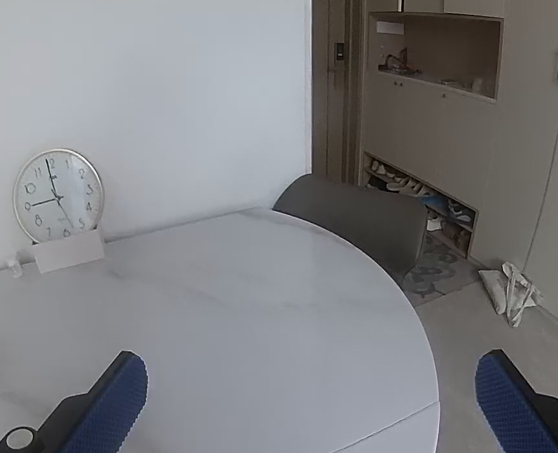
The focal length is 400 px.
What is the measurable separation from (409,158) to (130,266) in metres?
2.073

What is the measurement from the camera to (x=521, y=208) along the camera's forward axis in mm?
1752

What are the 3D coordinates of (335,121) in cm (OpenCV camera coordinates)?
(43.8, -83.1, 305.7)

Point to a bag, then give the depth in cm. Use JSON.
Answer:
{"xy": [508, 297], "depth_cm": 177.0}

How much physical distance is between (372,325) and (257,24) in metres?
0.816

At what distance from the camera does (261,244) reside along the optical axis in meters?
1.007

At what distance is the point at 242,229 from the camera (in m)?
1.082

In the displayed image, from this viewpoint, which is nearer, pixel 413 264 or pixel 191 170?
pixel 413 264

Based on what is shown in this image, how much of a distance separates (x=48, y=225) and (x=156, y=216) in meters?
0.307

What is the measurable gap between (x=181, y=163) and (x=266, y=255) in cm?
35.2

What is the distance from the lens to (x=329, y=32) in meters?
2.724

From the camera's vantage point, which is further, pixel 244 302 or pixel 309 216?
pixel 309 216

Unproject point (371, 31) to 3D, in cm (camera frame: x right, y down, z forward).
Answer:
(63.2, -140.0, 255.5)

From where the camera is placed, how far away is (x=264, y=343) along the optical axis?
27.39 inches

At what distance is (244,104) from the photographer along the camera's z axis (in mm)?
1066

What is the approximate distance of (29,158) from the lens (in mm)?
865

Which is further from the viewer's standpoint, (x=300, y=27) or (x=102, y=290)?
(x=300, y=27)

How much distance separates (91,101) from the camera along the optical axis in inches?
34.94
